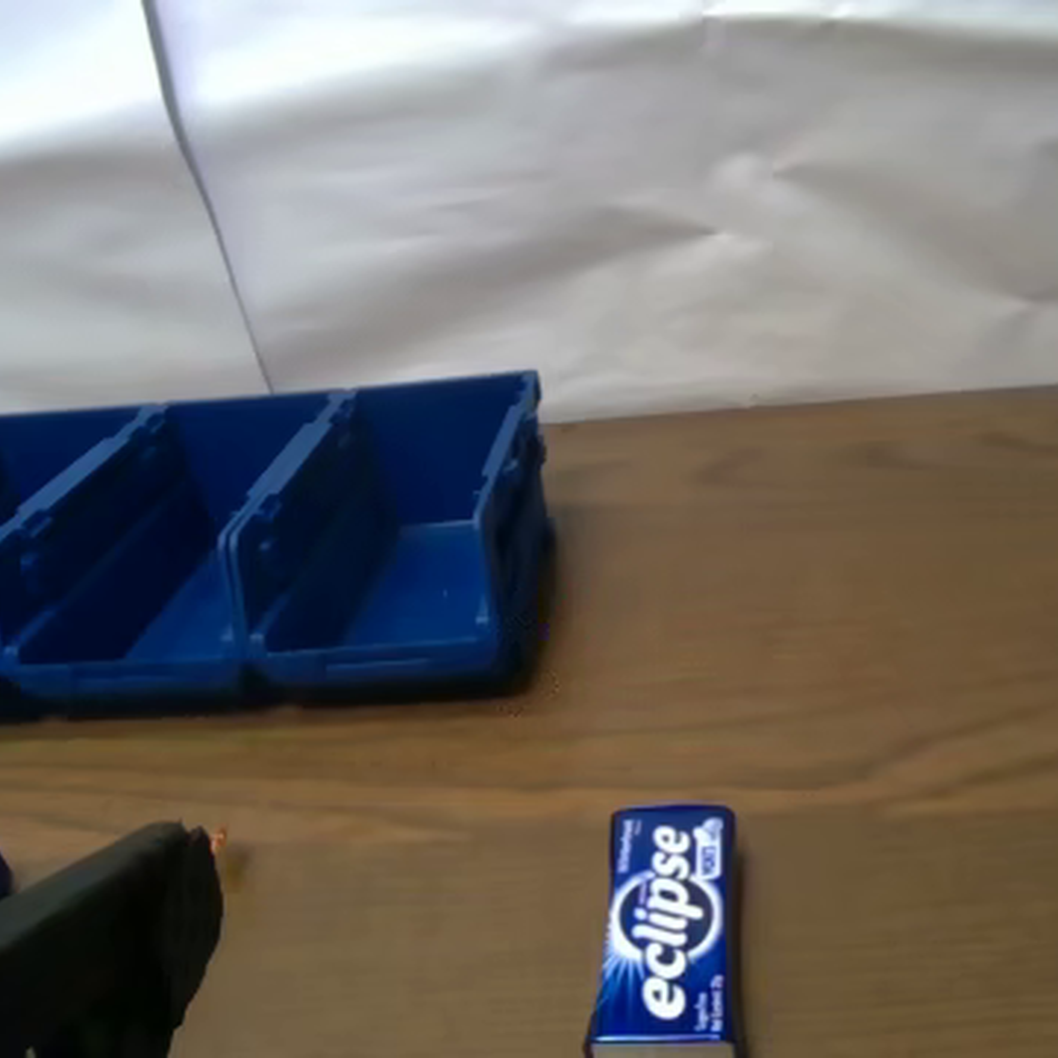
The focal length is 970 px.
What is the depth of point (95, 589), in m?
0.418
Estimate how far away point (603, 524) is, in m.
0.512
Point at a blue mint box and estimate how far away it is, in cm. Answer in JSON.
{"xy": [668, 968], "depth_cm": 25.3}
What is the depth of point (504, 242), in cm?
56.5
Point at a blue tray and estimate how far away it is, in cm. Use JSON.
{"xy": [257, 545], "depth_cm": 37.8}
